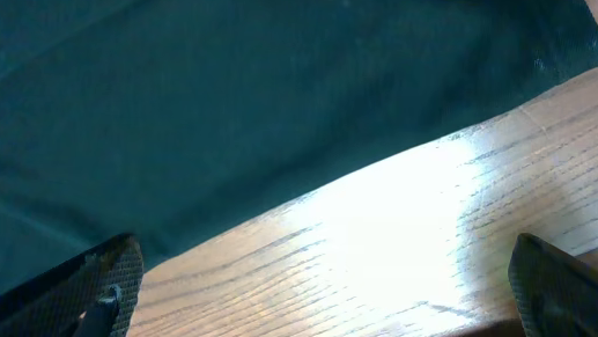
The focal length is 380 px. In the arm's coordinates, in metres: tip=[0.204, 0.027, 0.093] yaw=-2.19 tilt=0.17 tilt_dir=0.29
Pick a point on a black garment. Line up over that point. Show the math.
Black garment: pixel (177, 94)
Spot straight below the gripper: (353, 128)
Error right in the image ≈ -0.096 m
Error up in the image ≈ 0.015 m
Image right, in the arm's axes = (cos(yaw), sin(yaw)) = (cos(-2.19), sin(-2.19)) = (-0.580, -0.814)
Image up, in the arm's axes = (-sin(yaw), cos(yaw)) = (0.814, -0.580)
Move = error right × image right + error up × image up = -0.096 × (-0.580, -0.814) + 0.015 × (0.814, -0.580) = (0.068, 0.069) m
Target = tip + move = (0.204, 0.027) + (0.068, 0.069) = (0.272, 0.096) m
Length of the move = √(0.068² + 0.069²) = 0.097 m
Lined up before moving (within 0.02 m)? 0.097 ≥ 0.02, so no
